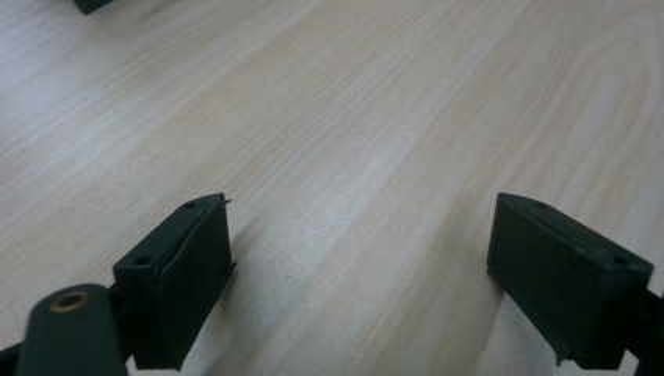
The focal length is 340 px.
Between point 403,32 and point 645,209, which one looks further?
point 403,32

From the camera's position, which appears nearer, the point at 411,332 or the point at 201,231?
the point at 201,231

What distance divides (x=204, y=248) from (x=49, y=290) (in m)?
0.063

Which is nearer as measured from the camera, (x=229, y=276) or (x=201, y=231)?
(x=201, y=231)

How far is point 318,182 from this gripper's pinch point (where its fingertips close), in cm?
1.8

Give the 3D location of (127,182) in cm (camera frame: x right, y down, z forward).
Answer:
(-7.1, -0.2, 11.8)

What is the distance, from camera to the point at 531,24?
0.161 metres

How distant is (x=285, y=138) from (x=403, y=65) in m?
0.062

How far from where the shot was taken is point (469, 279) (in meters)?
0.102

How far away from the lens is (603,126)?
131mm

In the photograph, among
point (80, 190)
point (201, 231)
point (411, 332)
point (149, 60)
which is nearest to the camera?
point (201, 231)

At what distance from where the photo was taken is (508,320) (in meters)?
0.097

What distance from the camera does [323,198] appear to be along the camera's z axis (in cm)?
11.5

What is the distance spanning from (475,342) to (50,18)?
0.733 ft

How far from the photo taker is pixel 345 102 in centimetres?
13.6

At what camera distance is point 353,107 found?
0.442 feet

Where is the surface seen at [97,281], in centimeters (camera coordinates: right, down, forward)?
(-7.0, 2.8, 10.1)

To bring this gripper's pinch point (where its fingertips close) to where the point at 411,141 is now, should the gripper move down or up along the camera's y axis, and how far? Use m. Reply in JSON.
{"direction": "up", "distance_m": 0.025}

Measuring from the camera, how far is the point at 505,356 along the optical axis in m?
0.092

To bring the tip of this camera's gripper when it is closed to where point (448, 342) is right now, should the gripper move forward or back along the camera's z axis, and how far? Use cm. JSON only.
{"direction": "back", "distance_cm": 2.0}

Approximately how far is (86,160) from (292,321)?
9.4 centimetres

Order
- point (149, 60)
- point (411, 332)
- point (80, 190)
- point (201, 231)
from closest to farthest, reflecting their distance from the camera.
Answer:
point (201, 231)
point (411, 332)
point (80, 190)
point (149, 60)

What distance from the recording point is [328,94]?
0.138 metres

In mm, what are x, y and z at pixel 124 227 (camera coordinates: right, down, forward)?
(-67, 13, 109)

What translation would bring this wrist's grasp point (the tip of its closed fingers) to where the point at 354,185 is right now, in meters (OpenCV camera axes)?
(-0.002, -0.008, 0.004)

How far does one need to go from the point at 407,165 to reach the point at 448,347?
6.0 cm
